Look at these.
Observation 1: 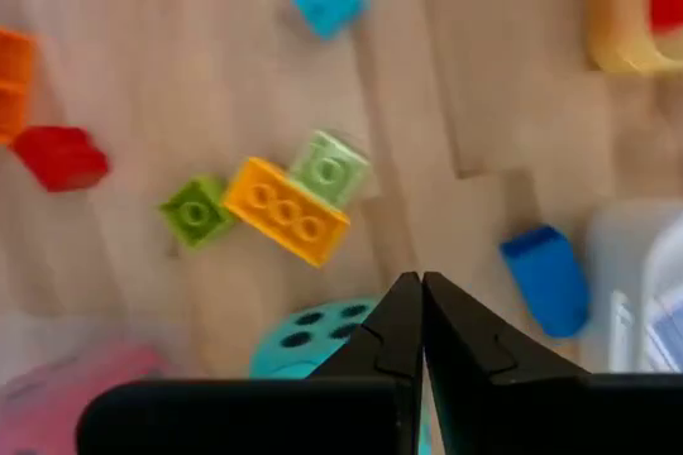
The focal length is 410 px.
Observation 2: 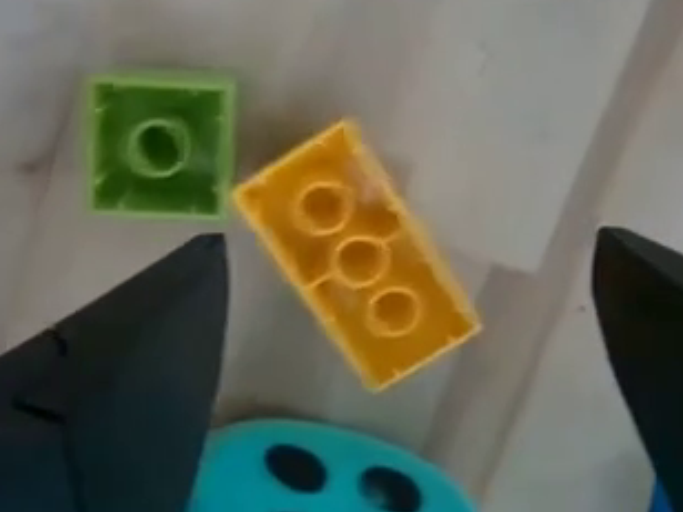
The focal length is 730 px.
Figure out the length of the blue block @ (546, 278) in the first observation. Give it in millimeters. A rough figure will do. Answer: roughly 61 mm
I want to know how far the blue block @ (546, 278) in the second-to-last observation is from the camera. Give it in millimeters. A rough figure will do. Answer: roughly 213 mm
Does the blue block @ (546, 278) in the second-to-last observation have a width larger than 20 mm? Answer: yes
